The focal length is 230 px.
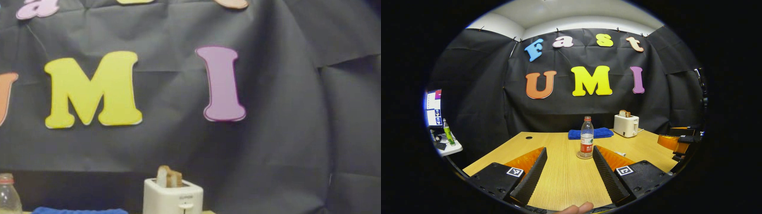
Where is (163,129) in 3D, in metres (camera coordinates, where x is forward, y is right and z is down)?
(0.797, -0.093, 0.087)

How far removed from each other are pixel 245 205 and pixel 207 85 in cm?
50.5

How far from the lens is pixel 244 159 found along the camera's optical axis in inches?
32.97

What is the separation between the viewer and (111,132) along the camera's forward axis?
2.534 ft

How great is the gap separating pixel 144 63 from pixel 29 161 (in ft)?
1.976

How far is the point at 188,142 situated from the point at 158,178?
188 mm

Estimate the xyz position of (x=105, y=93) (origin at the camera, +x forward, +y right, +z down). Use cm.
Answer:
(79.8, -29.6, -5.9)

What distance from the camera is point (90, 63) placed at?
2.708ft

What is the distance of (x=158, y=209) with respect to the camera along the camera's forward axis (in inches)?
21.53

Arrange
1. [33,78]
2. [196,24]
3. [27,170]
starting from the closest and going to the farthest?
[27,170] < [33,78] < [196,24]

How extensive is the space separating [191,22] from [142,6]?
214 millimetres

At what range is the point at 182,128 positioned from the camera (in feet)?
2.665

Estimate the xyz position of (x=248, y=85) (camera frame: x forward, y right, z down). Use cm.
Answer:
(88.8, 22.8, -10.5)

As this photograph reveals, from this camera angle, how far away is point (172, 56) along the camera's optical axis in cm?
87.6

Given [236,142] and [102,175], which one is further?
[236,142]

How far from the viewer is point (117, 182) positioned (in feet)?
2.421

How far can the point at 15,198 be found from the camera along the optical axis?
0.981 feet

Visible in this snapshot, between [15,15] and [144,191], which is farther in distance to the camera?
[15,15]

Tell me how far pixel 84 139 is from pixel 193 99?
416mm

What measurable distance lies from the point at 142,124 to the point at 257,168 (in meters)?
0.463

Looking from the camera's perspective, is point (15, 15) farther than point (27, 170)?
Yes

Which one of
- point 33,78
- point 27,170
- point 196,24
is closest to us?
point 27,170

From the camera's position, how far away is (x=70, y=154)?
72.4cm
